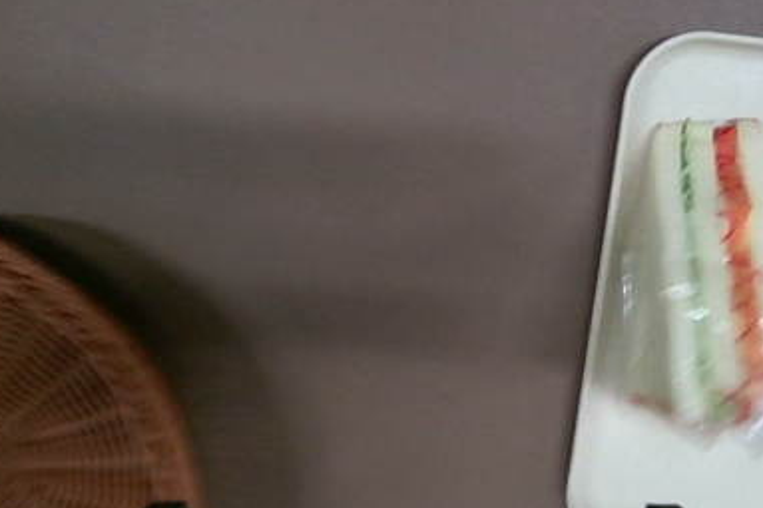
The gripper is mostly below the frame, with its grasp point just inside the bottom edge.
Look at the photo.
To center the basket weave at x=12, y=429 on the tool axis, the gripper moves 24.6 centimeters left and 8.5 centimeters down.
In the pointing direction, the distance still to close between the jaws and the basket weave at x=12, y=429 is 24.9 centimeters.
